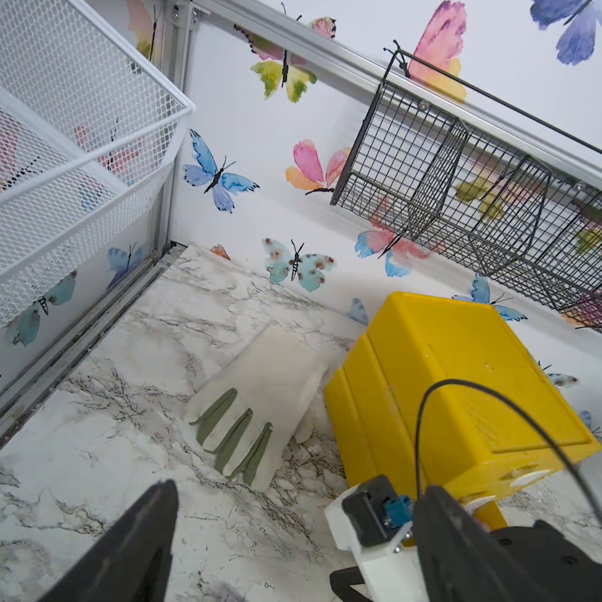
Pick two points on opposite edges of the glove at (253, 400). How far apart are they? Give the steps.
True size ≈ 14.3 cm
Edge pixels: (210, 378), (298, 424)
Size in the image = √((298 − 210)² + (424 − 378)²) = 99 px
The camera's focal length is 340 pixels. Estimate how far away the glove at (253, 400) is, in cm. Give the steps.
Distance from the camera = focal length × true size / size in the image = 340 × 14.3 / 99 = 49.1 cm
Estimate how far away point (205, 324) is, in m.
0.571
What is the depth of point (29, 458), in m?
0.368
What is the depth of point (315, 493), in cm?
44.9
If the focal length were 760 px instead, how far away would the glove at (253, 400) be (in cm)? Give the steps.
Distance from the camera = focal length × true size / size in the image = 760 × 14.3 / 99 = 109.8 cm
